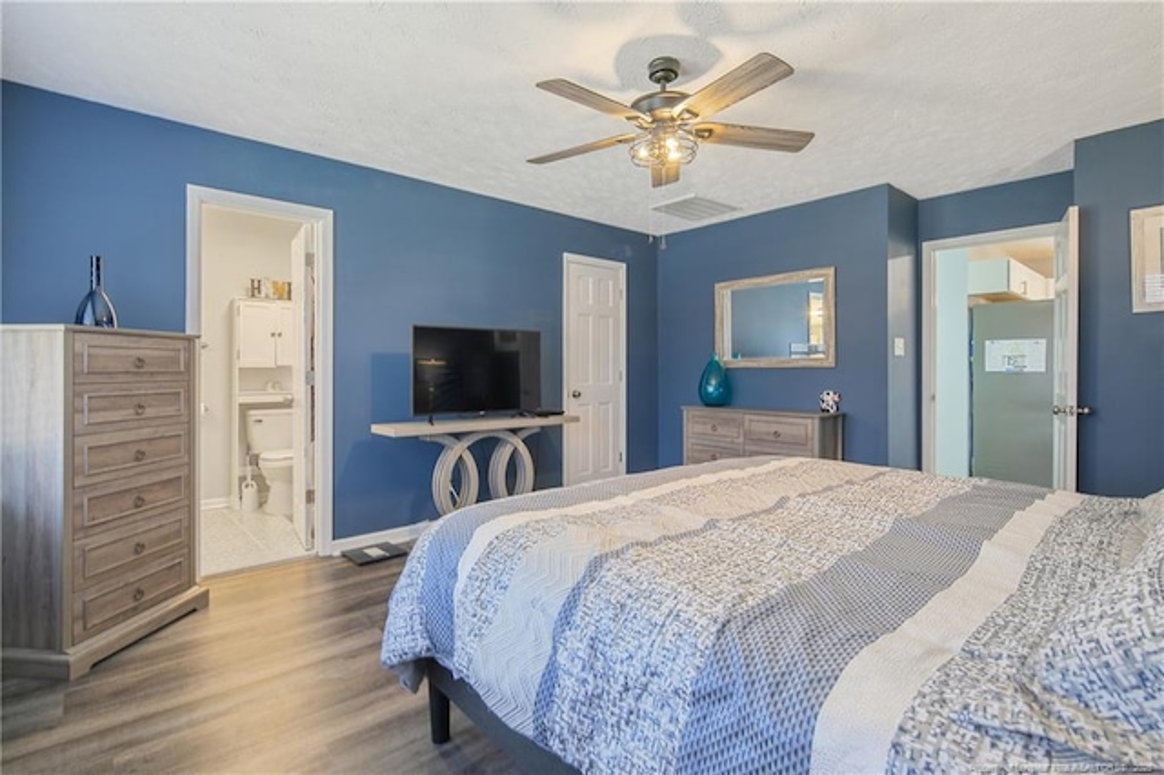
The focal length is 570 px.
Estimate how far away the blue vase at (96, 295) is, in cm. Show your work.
Endpoints: (100, 255), (93, 326)
True span ≈ 31.4 cm
Span in the image = √((100 - 93)² + (326 - 255)²) = 71 px
Distance = focal length · true span / span in the image = 570 · 31.4 / 71 = 252.1 cm
